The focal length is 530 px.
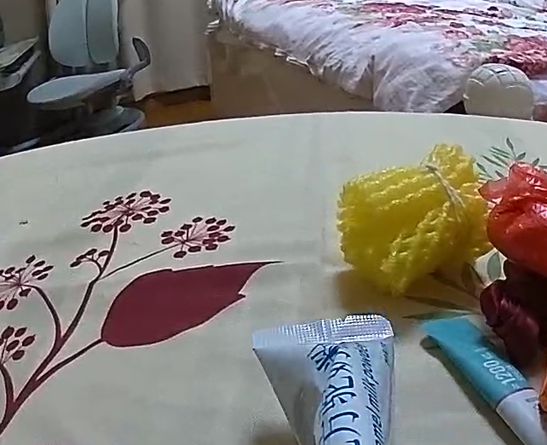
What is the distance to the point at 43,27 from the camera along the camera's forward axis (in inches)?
99.93

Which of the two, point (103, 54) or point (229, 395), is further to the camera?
point (103, 54)

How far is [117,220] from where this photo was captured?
1.033 feet

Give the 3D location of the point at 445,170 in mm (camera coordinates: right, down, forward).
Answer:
(73, -25, 221)

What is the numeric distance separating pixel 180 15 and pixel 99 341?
2.819 m

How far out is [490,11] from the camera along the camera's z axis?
1.291 m

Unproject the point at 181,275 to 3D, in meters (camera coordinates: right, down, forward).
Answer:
(-0.045, 0.025, 0.252)

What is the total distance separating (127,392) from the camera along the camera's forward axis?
18.7 centimetres

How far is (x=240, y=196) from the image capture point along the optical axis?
324 mm

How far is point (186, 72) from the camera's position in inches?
113.96

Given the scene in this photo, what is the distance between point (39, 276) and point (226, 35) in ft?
5.707

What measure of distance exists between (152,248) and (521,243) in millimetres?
186

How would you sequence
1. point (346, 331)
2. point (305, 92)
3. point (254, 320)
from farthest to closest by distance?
1. point (305, 92)
2. point (254, 320)
3. point (346, 331)

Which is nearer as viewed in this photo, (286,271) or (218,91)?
(286,271)

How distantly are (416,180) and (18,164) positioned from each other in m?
0.389

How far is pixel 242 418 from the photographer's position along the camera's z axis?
17.1 cm

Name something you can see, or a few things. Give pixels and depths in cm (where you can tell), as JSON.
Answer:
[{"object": "white tube", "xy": [342, 430], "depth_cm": 9.7}, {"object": "yellow foam net", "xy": [410, 218]}, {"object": "desk", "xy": [4, 330], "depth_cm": 23.4}]

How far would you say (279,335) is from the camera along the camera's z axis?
15.6 cm
